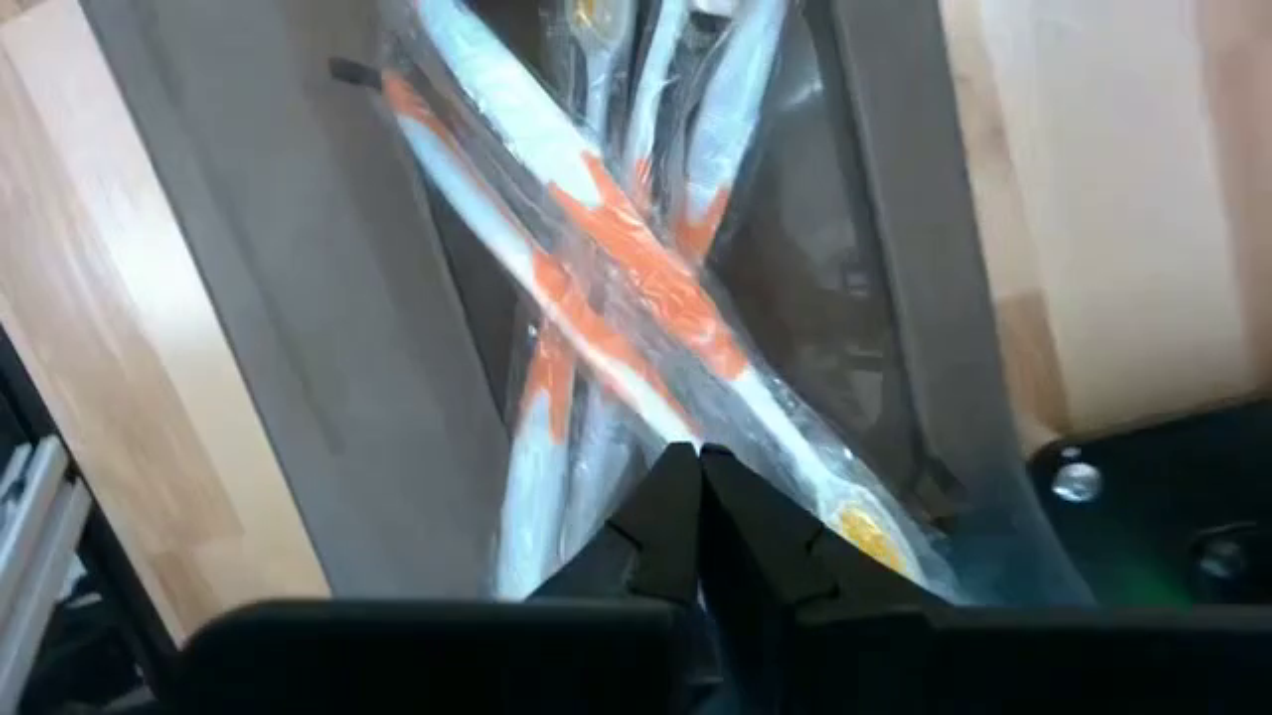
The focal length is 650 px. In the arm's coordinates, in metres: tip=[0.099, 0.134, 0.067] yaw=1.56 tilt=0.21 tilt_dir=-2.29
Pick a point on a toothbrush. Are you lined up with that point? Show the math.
Toothbrush: pixel (545, 142)
Where the gripper would land: (711, 407)
Gap right in the image ≈ -0.041 m
Gap up in the image ≈ 0.060 m
Image right, in the arm's axes = (cos(yaw), sin(yaw)) = (cos(1.56), sin(1.56)) = (0.011, 1.000)
Image up, in the arm's axes = (-sin(yaw), cos(yaw)) = (-1.000, 0.011)
Move = gap right * image right + gap up * image up = -0.041 * (0.011, 1.000) + 0.060 * (-1.000, 0.011) = (-0.060, -0.040) m
New position = tip + move = (0.099, 0.134) + (-0.060, -0.040) = (0.039, 0.094) m
Length of the move = sqrt((-0.060)^2 + (-0.040)^2) = 0.072 m
Lined up (within 0.02 m)? 0.072 >= 0.02, so no
